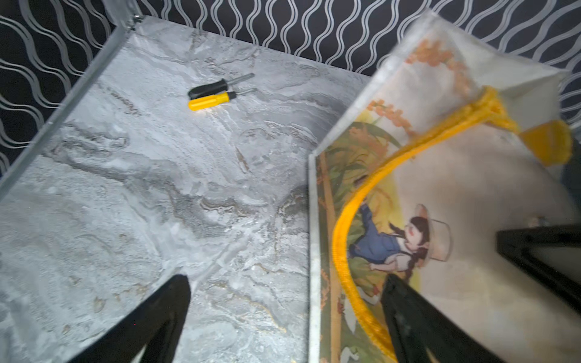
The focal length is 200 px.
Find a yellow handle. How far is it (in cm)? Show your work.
Position in the image: (208, 101)
Opposite edges: (188, 106), (229, 96)
Apparent size = sqrt((229 - 188)^2 + (106 - 96)^2) = 42 px
Real size: about 7.5 cm
Depth = focal length * real size / apparent size = 200 * 7.5 / 42 = 35.7 cm
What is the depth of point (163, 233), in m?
0.288
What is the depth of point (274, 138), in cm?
38.5
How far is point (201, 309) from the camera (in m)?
0.259
